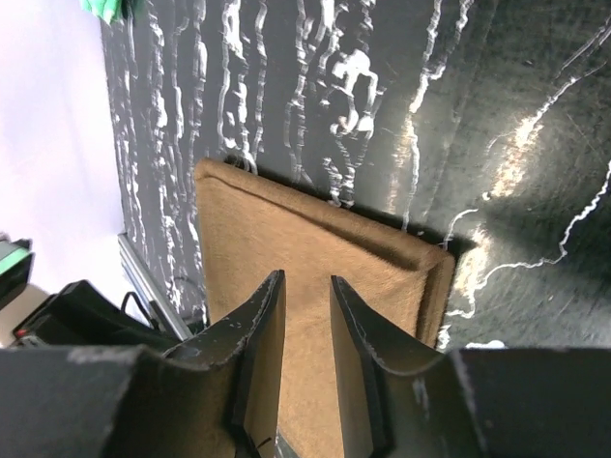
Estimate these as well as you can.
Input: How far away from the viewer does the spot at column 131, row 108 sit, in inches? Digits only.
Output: 20.4
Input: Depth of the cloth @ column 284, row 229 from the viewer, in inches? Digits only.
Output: 10.3
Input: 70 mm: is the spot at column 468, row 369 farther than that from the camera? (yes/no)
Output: no
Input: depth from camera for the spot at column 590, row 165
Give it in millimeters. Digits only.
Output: 125
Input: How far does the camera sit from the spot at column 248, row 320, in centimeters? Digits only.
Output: 9.5
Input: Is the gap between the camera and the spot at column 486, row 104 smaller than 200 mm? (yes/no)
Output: yes
